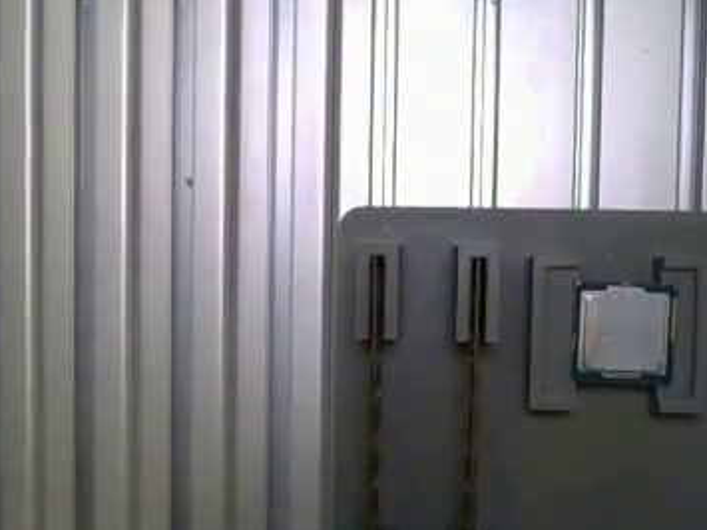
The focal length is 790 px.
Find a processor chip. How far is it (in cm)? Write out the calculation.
Position in the image: (622, 317)
Edges: (574, 332), (671, 335)
Size in pixels = sqrt((671 - 574)^2 + (335 - 332)^2) = 97 px
Physical size ≈ 3.5 cm
Distance = focal length * physical size / size in pixels = 790 * 3.5 / 97 = 28.5 cm
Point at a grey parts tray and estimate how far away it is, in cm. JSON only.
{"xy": [638, 475], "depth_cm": 29.8}
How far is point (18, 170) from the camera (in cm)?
31.5
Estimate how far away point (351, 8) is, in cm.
30.4
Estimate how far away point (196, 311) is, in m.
0.313
